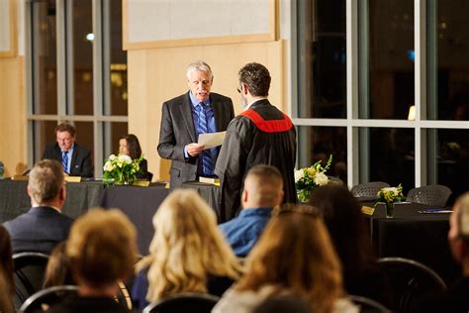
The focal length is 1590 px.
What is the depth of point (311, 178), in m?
11.090
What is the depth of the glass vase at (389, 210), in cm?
1040.1
